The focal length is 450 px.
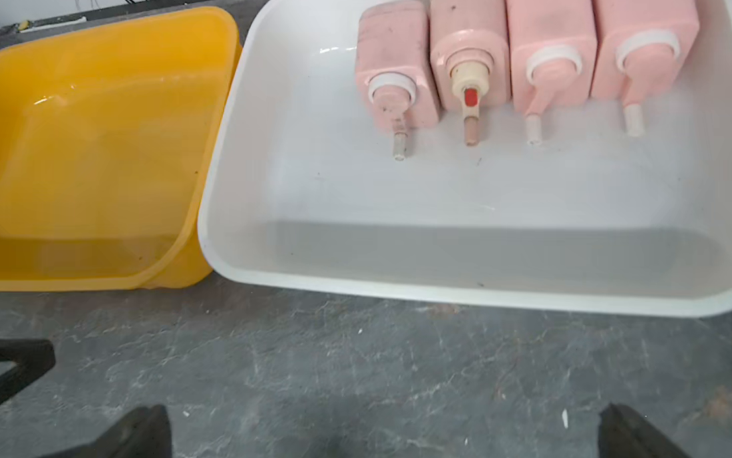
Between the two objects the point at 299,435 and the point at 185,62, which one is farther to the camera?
the point at 185,62

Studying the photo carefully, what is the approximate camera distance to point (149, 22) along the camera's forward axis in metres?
0.42

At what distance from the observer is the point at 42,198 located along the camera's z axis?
1.625 feet

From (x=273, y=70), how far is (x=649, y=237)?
12.61 inches

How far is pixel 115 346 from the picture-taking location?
1.344 ft

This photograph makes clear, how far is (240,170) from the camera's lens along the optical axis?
14.21 inches

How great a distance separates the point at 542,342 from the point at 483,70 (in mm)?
174

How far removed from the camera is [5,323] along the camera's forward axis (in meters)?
0.46

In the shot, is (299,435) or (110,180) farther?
(110,180)

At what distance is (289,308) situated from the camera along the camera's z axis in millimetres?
366

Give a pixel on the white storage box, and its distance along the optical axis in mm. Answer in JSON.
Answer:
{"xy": [482, 226], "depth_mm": 332}

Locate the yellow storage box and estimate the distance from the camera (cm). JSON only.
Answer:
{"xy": [66, 164], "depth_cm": 49.9}

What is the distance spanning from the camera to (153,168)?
0.46 metres

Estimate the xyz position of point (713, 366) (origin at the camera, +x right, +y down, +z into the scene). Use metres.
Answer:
(0.205, 0.074, 0.265)

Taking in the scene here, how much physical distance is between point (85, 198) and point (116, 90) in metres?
0.12

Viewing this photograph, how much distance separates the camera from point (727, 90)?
0.25 metres

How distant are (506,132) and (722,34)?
14.5cm

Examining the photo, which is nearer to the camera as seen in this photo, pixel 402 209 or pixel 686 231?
pixel 686 231

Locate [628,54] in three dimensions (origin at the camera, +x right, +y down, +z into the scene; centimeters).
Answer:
(16.7, -10.4, 26.7)
